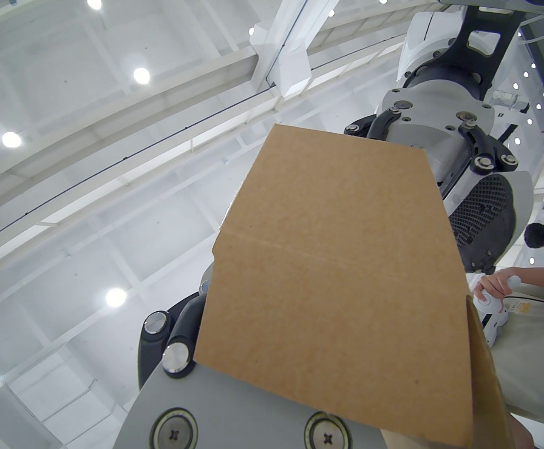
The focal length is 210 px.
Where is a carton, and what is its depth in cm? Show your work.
Location: (336, 272)
Edges: (213, 254), (471, 303)
Size in pixels = √((471 − 213)² + (303 − 254)²) = 263 px
Actual size ≈ 7.7 cm
Depth = focal length × actual size ÷ size in pixels = 210 × 7.7 ÷ 263 = 6.1 cm
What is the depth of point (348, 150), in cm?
9.1
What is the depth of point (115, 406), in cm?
313.1
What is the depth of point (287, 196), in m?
0.074
